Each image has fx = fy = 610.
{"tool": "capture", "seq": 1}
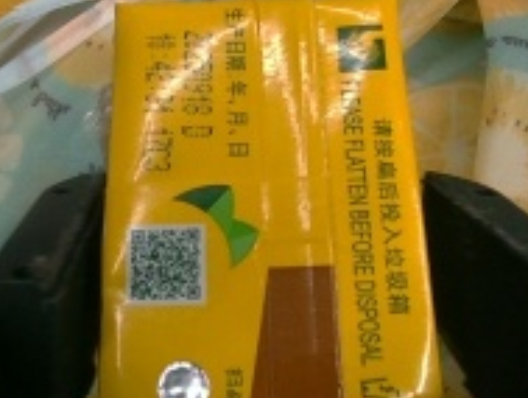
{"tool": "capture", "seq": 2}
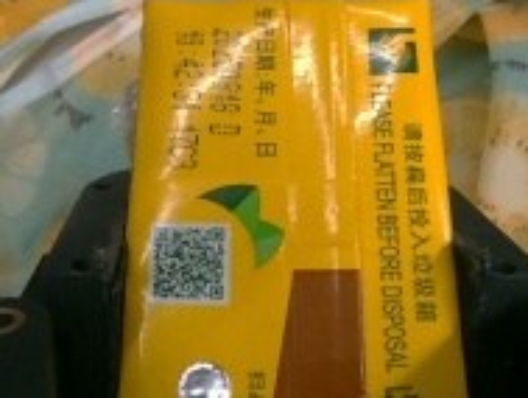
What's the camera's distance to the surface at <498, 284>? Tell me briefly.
3.0 in from the camera.

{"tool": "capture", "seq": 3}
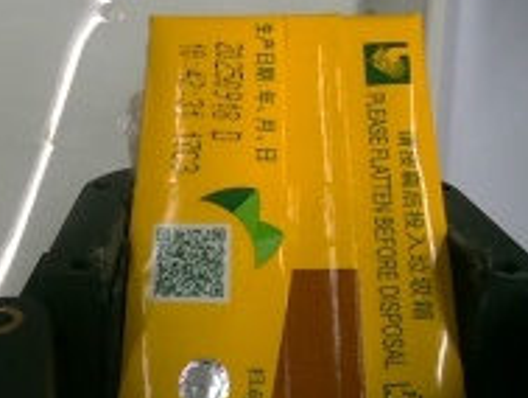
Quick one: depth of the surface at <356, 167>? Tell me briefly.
About 3.4 in.

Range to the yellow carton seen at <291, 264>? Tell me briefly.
Estimated at 3.2 in.

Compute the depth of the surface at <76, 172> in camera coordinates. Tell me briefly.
7.4 in.

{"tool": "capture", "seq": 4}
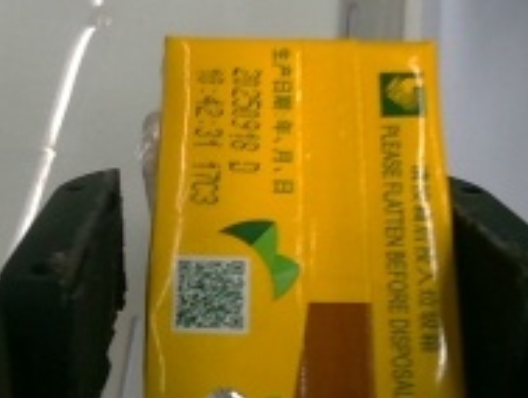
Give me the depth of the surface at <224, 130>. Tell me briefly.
3.5 in, roughly.

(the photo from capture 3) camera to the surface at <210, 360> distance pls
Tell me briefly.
I'd say 3.0 in.

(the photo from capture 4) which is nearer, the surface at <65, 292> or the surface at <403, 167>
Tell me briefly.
The surface at <65, 292> sits closer.

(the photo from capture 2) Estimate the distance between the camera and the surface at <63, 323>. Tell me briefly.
Around 2.8 in.

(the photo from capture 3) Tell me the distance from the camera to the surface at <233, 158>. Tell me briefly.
The depth is 3.4 in.

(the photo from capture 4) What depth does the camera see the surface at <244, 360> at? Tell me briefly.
About 3.2 in from the camera.

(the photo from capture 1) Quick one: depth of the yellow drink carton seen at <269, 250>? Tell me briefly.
The depth is 2.5 in.

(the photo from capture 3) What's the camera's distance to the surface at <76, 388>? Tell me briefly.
It's 2.9 in away.

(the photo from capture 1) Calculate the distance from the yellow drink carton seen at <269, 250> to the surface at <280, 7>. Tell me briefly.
My estimate is 1.1 in.

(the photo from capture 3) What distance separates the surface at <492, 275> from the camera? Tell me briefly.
3.0 in, roughly.

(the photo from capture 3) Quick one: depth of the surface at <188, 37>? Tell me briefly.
Looks like 3.6 in.

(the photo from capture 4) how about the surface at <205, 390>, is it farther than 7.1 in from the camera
no

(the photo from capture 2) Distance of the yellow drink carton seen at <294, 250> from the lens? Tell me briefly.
Close to 3.2 in.

